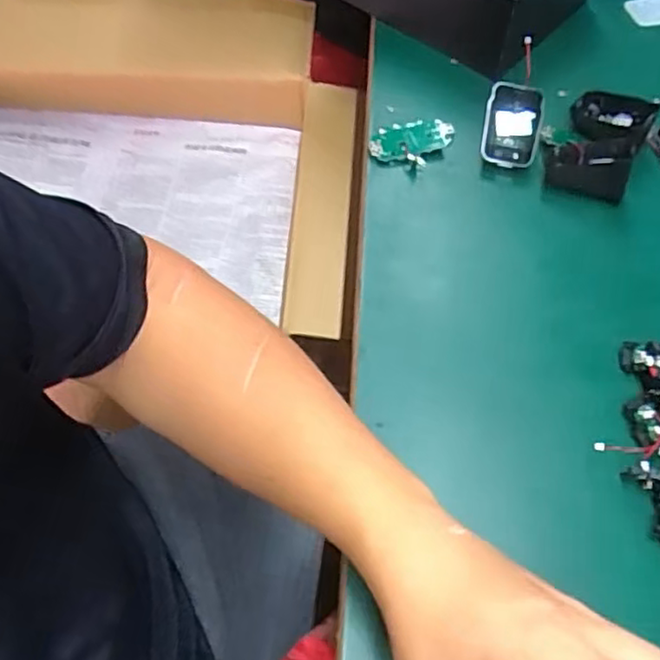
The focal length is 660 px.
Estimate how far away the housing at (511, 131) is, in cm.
55.5
